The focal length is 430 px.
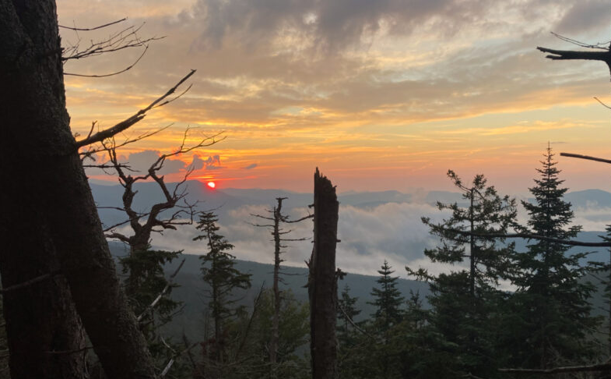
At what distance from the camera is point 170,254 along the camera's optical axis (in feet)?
37.7

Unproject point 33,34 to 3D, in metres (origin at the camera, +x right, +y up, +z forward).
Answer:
(-1.61, 0.92, 2.61)

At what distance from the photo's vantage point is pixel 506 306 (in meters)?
23.3

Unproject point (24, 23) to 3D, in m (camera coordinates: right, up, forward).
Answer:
(-1.67, 0.99, 2.61)

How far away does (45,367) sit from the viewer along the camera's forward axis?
2.70 metres

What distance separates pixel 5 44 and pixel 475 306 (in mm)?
25625

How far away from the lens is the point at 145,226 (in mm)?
10836

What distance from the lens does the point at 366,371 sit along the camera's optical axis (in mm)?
18480

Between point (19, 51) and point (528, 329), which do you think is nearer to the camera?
point (19, 51)

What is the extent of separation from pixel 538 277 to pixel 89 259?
23.4m

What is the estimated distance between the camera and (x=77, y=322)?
2.82 metres

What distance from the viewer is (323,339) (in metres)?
5.74

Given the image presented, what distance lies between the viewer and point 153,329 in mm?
8943

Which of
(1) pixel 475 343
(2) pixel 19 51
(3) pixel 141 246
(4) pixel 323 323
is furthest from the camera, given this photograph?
(1) pixel 475 343

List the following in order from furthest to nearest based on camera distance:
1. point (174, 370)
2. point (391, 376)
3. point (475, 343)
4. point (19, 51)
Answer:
1. point (475, 343)
2. point (391, 376)
3. point (174, 370)
4. point (19, 51)

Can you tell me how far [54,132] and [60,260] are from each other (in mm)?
720

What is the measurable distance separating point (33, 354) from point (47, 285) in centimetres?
41

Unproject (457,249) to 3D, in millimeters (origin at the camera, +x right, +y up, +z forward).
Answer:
(9022, -3569, 25291)

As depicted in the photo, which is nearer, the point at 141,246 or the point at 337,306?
the point at 337,306

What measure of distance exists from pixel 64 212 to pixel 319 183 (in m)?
3.72

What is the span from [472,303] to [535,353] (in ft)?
13.2

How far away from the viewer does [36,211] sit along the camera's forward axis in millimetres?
2587
